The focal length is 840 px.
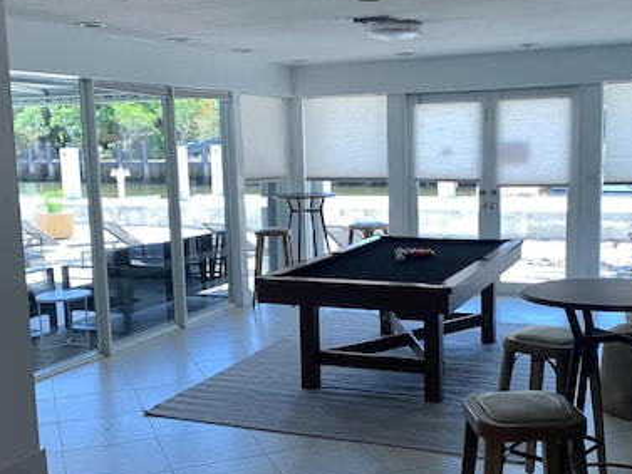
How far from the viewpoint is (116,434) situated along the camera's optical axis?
15.4 feet

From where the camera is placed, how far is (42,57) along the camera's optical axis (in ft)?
19.1

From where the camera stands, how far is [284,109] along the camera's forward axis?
917cm

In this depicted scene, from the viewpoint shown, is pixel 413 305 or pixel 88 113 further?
pixel 88 113

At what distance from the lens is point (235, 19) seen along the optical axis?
5.51 m

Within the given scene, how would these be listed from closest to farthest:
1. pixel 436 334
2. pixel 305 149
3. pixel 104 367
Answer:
pixel 436 334 → pixel 104 367 → pixel 305 149

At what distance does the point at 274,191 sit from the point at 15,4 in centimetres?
446

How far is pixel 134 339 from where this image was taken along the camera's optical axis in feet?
22.8

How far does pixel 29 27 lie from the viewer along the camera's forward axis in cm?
567

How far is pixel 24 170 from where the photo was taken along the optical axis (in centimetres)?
595

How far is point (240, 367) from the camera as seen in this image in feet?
19.7

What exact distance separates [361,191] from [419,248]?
8.71ft

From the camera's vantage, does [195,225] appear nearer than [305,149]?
Yes

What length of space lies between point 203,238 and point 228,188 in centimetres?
60

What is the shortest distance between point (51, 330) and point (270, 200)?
3270 millimetres

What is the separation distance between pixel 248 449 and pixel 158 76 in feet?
12.2

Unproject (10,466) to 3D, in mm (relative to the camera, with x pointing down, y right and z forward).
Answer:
(1073, -1421, 3979)

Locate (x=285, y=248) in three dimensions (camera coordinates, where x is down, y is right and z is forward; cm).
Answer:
(12, -29, 833)

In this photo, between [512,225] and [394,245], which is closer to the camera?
[394,245]

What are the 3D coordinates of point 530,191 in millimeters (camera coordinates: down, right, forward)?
(-451, 2137, 8310)

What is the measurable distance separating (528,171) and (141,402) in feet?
15.4

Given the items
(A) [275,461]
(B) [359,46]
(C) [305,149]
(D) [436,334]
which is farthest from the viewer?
(C) [305,149]

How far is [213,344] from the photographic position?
6.81 metres
